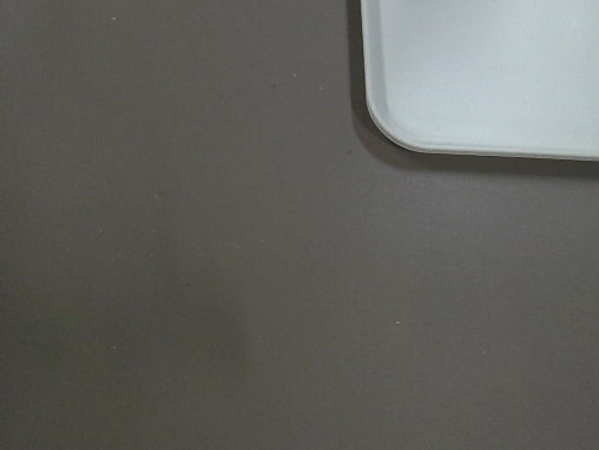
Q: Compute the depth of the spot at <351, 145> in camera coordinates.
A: 31.7 centimeters
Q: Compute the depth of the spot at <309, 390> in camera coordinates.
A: 27.1 centimeters
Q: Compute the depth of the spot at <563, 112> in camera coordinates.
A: 34.4 centimeters
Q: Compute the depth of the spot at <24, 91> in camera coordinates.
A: 30.3 centimeters
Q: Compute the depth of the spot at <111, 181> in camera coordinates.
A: 29.2 centimeters
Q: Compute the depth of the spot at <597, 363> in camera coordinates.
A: 29.4 centimeters
